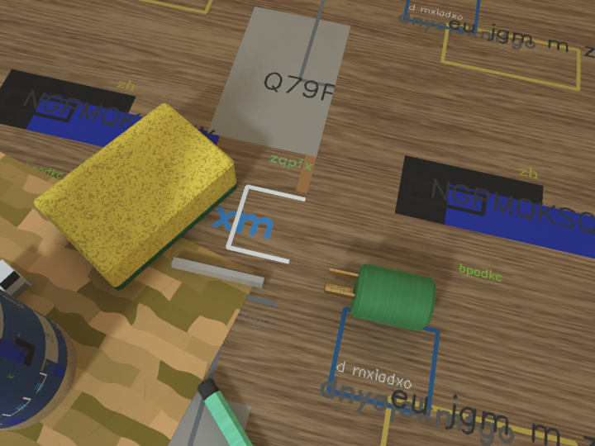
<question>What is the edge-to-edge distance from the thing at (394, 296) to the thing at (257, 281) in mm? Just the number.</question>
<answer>38</answer>
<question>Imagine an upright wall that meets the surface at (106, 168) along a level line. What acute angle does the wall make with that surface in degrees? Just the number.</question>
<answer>90</answer>
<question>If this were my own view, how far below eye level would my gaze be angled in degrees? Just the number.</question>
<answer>65</answer>
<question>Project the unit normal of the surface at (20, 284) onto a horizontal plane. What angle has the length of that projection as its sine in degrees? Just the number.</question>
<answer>90</answer>
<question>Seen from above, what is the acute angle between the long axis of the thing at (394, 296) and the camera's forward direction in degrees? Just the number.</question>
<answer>82</answer>
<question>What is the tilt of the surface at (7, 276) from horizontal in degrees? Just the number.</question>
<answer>0</answer>
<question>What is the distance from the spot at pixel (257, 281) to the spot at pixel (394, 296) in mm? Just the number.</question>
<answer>86</answer>
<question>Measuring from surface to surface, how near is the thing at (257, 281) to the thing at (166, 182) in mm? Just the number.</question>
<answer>8</answer>
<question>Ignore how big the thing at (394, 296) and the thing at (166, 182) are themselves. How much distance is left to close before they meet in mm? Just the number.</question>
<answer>89</answer>
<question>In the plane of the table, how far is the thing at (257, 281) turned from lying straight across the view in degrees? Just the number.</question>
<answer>13</answer>
